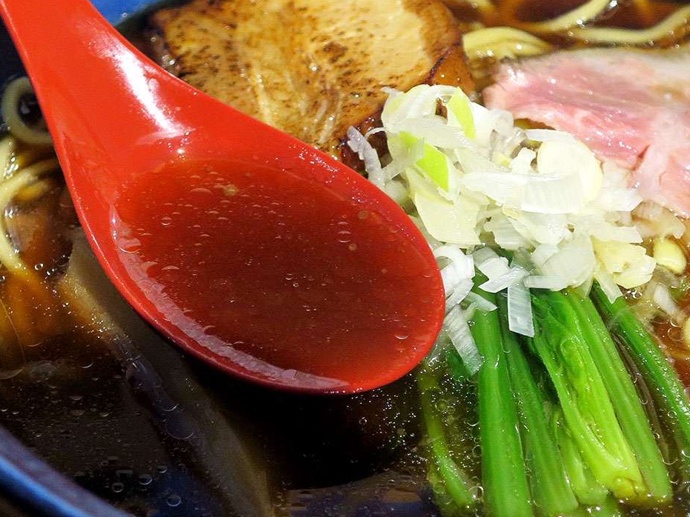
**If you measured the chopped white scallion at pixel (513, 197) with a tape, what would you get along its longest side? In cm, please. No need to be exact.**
7

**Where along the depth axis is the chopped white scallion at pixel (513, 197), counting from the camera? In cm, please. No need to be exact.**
26

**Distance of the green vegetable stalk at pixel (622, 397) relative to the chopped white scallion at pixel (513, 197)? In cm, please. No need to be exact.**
4

